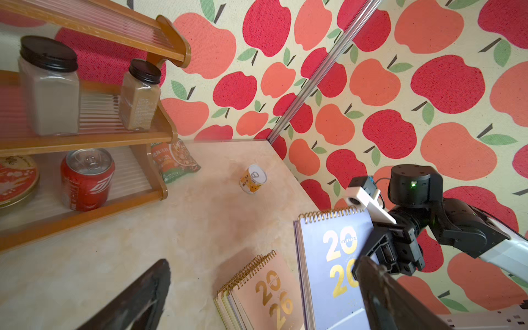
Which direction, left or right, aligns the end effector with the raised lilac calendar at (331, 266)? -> Right
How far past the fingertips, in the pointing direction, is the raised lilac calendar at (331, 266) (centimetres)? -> 10.2 cm
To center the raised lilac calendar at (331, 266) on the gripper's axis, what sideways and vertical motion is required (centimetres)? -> 9.7 cm right / 14.5 cm down
